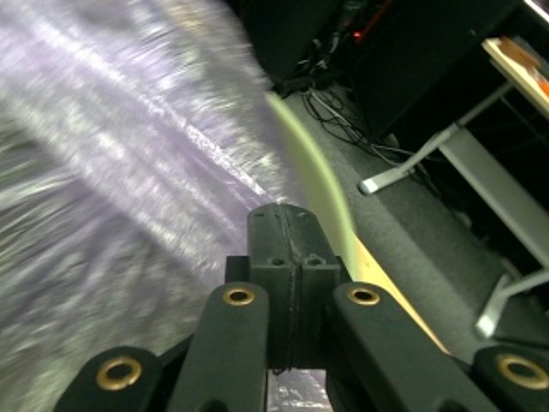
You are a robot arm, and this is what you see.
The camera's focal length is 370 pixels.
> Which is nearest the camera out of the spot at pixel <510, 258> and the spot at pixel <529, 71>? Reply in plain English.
When the spot at pixel <510, 258> and the spot at pixel <529, 71> are compared by distance to the camera, the closer is the spot at pixel <529, 71>.
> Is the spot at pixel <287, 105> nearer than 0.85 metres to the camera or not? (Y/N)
N
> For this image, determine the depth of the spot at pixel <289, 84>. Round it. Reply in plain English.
The distance from the camera to the spot at pixel <289, 84> is 1.8 metres.
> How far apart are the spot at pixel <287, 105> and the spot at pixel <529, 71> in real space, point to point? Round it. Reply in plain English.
Measured in 3D, the distance from the spot at pixel <287, 105> to the spot at pixel <529, 71> is 1.0 metres.
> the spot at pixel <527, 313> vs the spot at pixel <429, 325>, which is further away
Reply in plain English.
In this photo, of the spot at pixel <527, 313> and the spot at pixel <429, 325>, the more distant one is the spot at pixel <527, 313>.
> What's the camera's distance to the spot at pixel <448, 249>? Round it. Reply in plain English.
The camera sees the spot at pixel <448, 249> at a depth of 1.9 metres.
